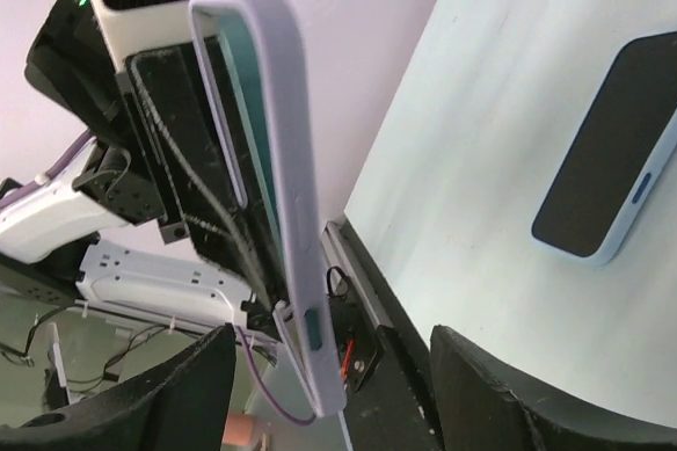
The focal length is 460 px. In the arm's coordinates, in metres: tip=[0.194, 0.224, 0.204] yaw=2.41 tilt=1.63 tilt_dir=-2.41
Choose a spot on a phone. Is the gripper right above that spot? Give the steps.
Phone: at (645, 107)
Going straight down, the gripper lands at: (333, 332)
Gap right in the image ~ 0.086 m
Gap up in the image ~ 0.177 m
Image right, in the arm's axes = (cos(yaw), sin(yaw)) = (cos(2.41), sin(2.41)) = (-0.744, 0.668)
Image up, in the arm's axes = (-sin(yaw), cos(yaw)) = (-0.668, -0.744)
Move = gap right * image right + gap up * image up = 0.086 * (-0.744, 0.668) + 0.177 * (-0.668, -0.744) = (-0.182, -0.074) m
Target = tip + move = (0.194, 0.224) + (-0.182, -0.074) = (0.012, 0.150) m
Length of the move = sqrt((-0.182)**2 + (-0.074)**2) = 0.196 m
Lined up (within 0.02 m)? 0.196 >= 0.02, so no
